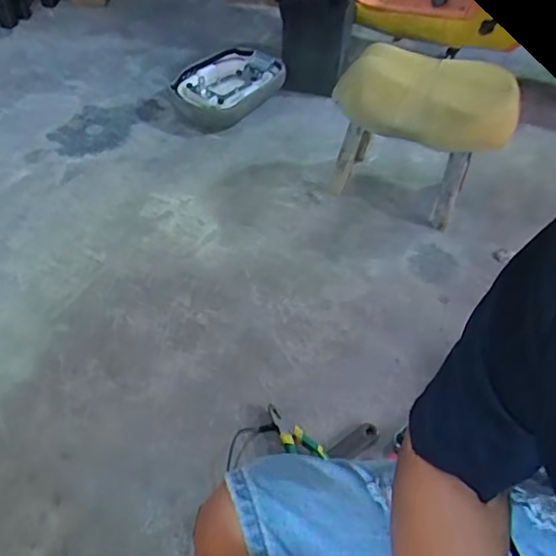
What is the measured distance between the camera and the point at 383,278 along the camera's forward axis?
1260 mm

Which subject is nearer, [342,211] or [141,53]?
[342,211]

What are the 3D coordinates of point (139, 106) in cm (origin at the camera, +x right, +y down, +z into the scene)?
(-48.0, -59.3, 191.6)

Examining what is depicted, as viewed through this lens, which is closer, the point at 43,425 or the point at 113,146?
the point at 43,425

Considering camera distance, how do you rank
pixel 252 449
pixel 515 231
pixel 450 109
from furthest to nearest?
pixel 515 231
pixel 450 109
pixel 252 449

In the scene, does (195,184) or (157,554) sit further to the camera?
(195,184)

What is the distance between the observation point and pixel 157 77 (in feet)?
6.806

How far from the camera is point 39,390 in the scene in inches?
41.57

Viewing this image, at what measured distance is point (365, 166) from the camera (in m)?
1.562

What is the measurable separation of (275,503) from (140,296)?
82.8 centimetres

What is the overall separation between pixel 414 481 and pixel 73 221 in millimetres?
1198

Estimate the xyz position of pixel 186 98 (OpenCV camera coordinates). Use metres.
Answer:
(-0.290, -0.568, 1.756)

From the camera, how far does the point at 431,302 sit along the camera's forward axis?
1217 millimetres

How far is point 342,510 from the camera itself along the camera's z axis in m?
0.470

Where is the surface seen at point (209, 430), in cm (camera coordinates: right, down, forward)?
(-12.2, 27.1, 98.5)

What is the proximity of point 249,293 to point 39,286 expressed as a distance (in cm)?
47.8

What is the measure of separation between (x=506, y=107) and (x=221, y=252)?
70.9cm

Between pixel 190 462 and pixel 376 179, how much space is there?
0.921 meters

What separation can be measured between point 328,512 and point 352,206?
42.44 inches

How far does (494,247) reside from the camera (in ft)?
4.319

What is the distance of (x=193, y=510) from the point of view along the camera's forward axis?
89.5 cm

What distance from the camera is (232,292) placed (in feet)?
3.929

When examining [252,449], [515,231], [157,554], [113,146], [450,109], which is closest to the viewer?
[157,554]
